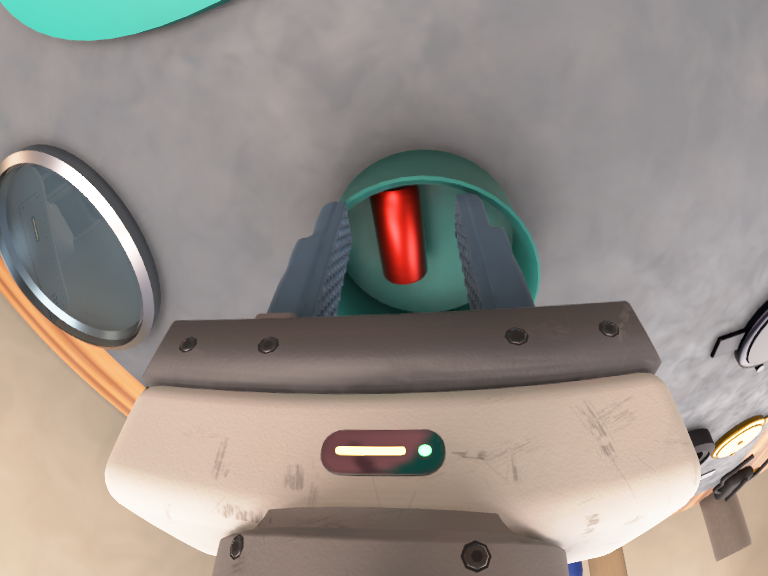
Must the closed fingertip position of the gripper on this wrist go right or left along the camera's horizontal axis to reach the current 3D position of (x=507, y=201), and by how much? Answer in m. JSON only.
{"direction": "right", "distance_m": 0.052}

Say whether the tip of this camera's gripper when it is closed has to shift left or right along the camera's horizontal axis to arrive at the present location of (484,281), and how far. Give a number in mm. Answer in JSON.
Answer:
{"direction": "right", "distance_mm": 21}

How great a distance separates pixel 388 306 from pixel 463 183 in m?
0.117

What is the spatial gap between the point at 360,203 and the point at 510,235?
3.46 inches

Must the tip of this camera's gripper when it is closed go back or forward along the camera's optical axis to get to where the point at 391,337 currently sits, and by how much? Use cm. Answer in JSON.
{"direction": "back", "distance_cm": 8.7}

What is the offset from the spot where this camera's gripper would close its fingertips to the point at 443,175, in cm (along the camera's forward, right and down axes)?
(-0.6, 1.8, -1.8)

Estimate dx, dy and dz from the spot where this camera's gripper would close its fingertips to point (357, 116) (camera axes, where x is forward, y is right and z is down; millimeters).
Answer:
(19, -21, -58)

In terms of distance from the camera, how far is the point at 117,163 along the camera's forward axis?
7.70 inches

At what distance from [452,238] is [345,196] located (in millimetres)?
70

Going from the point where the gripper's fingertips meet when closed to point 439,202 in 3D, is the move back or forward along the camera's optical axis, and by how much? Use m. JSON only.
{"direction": "forward", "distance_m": 0.041}

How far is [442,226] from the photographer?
210mm

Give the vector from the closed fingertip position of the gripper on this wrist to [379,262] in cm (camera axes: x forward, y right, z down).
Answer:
(6.8, -1.0, 1.5)

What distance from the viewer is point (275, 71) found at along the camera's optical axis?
0.165 meters

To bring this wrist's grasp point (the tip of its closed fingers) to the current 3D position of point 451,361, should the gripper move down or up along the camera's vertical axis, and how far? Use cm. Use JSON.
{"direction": "down", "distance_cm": 4.4}

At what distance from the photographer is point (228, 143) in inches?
7.48

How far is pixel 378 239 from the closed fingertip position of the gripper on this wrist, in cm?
3.8

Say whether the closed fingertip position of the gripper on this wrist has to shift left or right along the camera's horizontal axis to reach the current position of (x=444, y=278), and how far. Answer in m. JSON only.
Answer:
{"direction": "right", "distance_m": 0.030}

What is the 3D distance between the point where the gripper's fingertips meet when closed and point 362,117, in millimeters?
63

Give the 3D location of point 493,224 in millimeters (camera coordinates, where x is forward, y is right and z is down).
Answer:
(206, 62, -36)

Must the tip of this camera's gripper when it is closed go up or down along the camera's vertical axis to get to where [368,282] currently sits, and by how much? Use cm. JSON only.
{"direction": "down", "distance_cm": 2.7}
